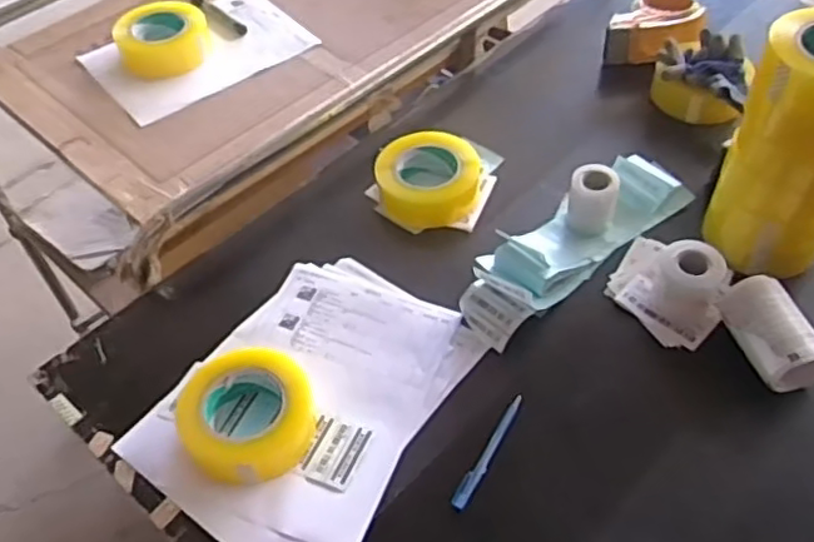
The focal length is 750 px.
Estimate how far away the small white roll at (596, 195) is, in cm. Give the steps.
Edge pixels: (592, 164), (592, 236)
Physical size across the view ≈ 8.7 cm
Apparent size = 236 - 164 = 72 px
Distance = focal length × physical size / apparent size = 750 × 8.7 / 72 = 90.6 cm
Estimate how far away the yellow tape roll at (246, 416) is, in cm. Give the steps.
Edge pixels: (174, 415), (318, 415)
Physical size across the view ≈ 14.2 cm
Apparent size = 318 - 174 = 144 px
Distance = focal length × physical size / apparent size = 750 × 14.2 / 144 = 74.0 cm
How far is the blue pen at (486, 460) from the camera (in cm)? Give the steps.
Edge pixels: (521, 395), (455, 510)
Physical size across the view ≈ 13.0 cm
Apparent size = √((521 - 455)² + (510 - 395)²) = 133 px
Distance = focal length × physical size / apparent size = 750 × 13.0 / 133 = 73.3 cm
